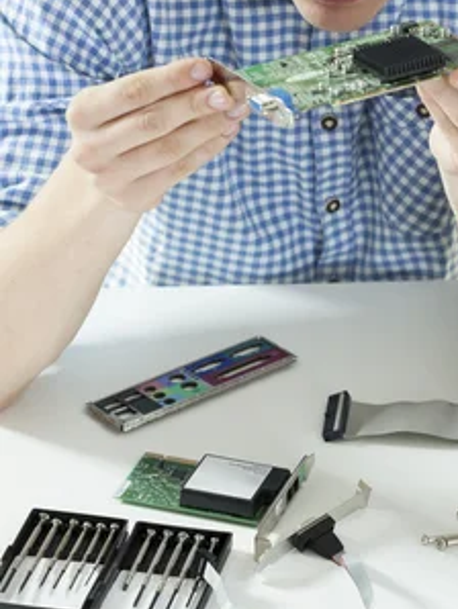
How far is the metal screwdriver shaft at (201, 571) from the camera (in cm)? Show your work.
Endpoints: (207, 538), (206, 599)
Real size ≈ 4.0 cm
Size in the image = √((207 - 206)² + (599 - 538)²) = 61 px
Focal length ≈ 1790 px
Distance = focal length × real size / size in the image = 1790 × 4.0 / 61 = 117.4 cm
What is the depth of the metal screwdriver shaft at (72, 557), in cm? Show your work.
Endpoints: (88, 526), (54, 589)
Real size ≈ 4.8 cm
Size in the image = √((88 - 54)² + (589 - 526)²) = 72 px
Distance = focal length × real size / size in the image = 1790 × 4.8 / 72 = 119.3 cm
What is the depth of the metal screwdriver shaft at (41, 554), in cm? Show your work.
Endpoints: (59, 517), (20, 591)
Real size ≈ 5.6 cm
Size in the image = √((59 - 20)² + (591 - 517)²) = 84 px
Distance = focal length × real size / size in the image = 1790 × 5.6 / 84 = 119.3 cm
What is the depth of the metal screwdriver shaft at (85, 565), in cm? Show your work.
Endpoints: (97, 527), (71, 590)
Real size ≈ 4.6 cm
Size in the image = √((97 - 71)² + (590 - 527)²) = 68 px
Distance = focal length × real size / size in the image = 1790 × 4.6 / 68 = 121.1 cm
